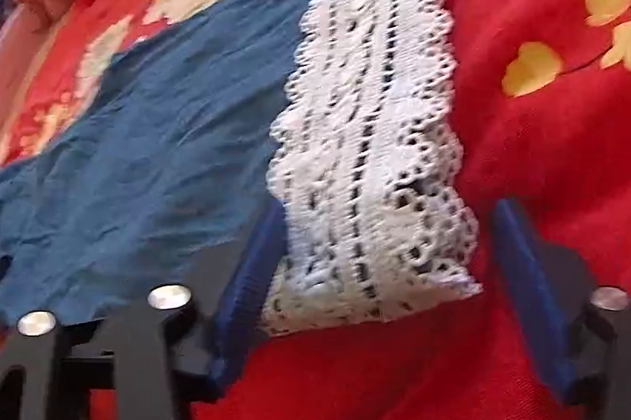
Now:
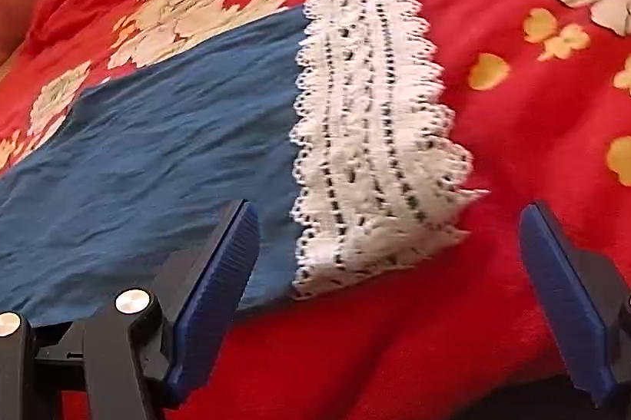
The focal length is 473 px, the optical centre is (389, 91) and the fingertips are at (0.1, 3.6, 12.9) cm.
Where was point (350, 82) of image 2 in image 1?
[345, 65]
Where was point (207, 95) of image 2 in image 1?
[216, 64]
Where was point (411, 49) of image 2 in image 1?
[420, 26]
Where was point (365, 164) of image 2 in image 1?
[326, 198]
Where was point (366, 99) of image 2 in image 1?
[352, 100]
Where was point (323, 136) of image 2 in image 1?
[302, 135]
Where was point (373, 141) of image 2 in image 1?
[341, 168]
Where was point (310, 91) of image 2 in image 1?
[306, 68]
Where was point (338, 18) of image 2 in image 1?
out of view
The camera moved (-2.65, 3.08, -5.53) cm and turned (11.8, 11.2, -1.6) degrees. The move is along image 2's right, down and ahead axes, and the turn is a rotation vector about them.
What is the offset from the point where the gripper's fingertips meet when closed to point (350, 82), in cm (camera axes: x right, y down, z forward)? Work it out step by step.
Same point in image 1: (345, 65)
Lens distortion: small
With the camera's turn undone = (345, 65) rotated by (-11.8, -11.2, 1.6) degrees = (247, 162)
Parallax in x = 247 − 350 = -103 px
Pixels from centre = 247 − 389 = -142 px
Depth = (focal length × move right − pixels from centre × move ahead) / parallax = (473 × (-2.65) − (-142) × (-5.53)) / (-103) = (-1253.45 − 785.26) / (-103) = -2038.71 / (-103) = 19.8 cm
Right of the camera = (x − centre x) × depth / focal length = (350 − 389) × 19.8 / 473 = -1.6 cm
Down from the camera = (y − centre y) × depth / focal length = (82 − 91) × 19.8 / 473 = -0.4 cm
Offset = (right, down, depth) − fingertips = (-1.6, -0.4, 19.8) − (0.1, 3.6, 12.9) = (-1.7, -4.0, 6.9) cm
Between the fingers? no
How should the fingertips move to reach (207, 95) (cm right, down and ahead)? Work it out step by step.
Same point in image 1: (216, 64)
Lens distortion: small
With the camera's turn undone = (216, 64) rotated by (-11.8, -11.2, 1.6) degrees = (99, 158)
Parallax in x = 99 − 207 = -108 px
Pixels from centre = 99 − 389 = -290 px
Depth = (focal length × move right − pixels from centre × move ahead) / parallax = (473 × (-2.65) − (-290) × (-5.53)) / (-108) = (-1253.45 − 1603.7) / (-108) = -2857.15 / (-108) = 26.5 cm
Right of the camera ≈ -10.7 cm
Down from the camera ≈ 0.3 cm
Offset = (right, down, depth) − fingertips = (-10.7, 0.3, 26.5) − (0.1, 3.6, 12.9) = (-10.8, -3.3, 13.6) cm
Between the fingers? no
